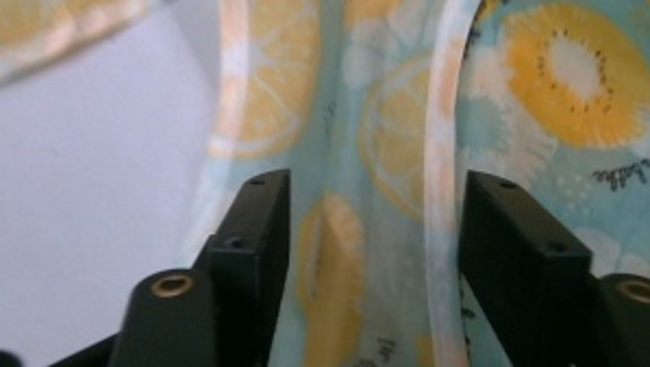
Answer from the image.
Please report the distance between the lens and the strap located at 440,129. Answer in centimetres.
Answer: 10.1 cm
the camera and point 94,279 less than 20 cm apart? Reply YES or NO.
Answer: YES
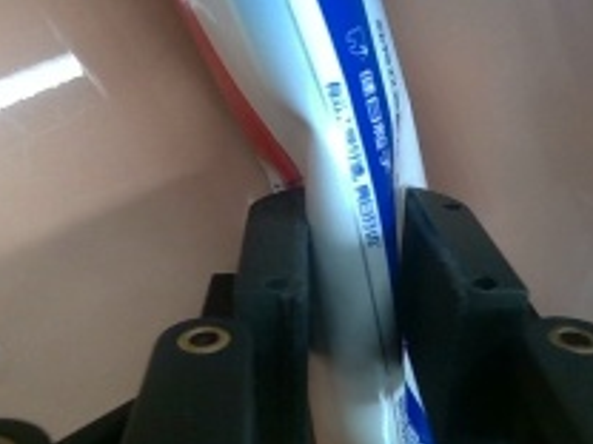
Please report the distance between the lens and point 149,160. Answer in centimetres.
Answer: 12.2 cm
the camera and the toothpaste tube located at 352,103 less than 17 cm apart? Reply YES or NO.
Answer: YES
